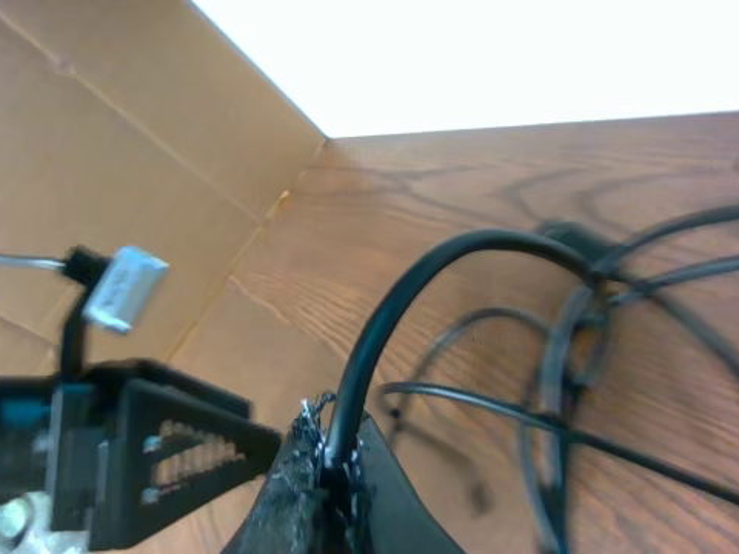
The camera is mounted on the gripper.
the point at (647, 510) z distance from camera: 0.323 m.
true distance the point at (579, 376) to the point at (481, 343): 0.096 m.
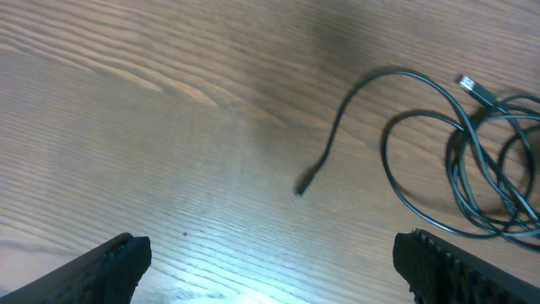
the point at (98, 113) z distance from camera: 0.287 m.
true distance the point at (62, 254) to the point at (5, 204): 0.079 m.
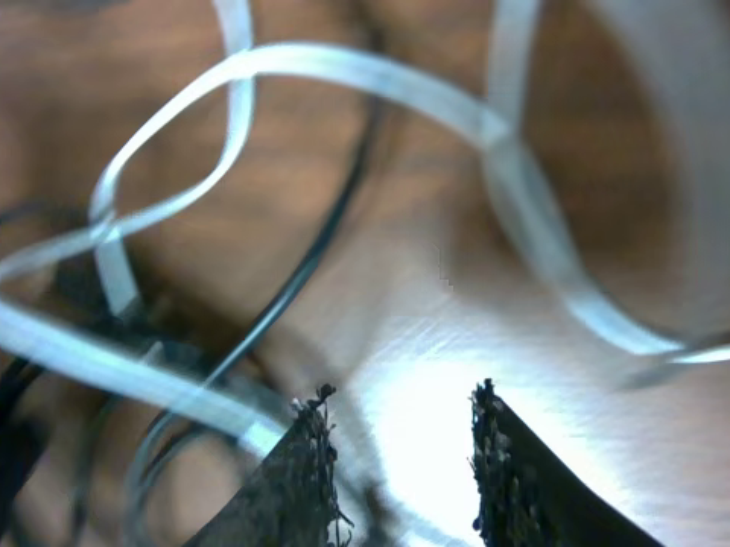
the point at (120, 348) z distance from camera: 0.190 m.
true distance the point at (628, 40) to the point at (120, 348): 0.194 m.
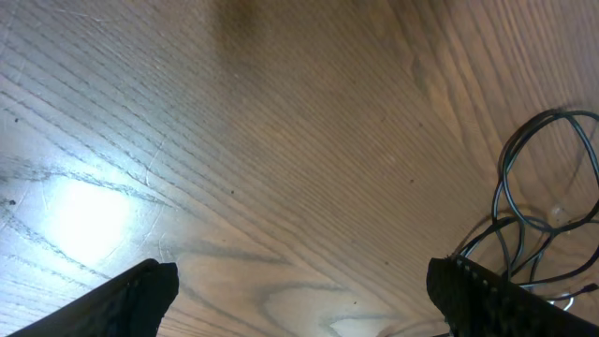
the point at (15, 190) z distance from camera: 0.176 m.
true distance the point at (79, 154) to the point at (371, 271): 0.266 m.
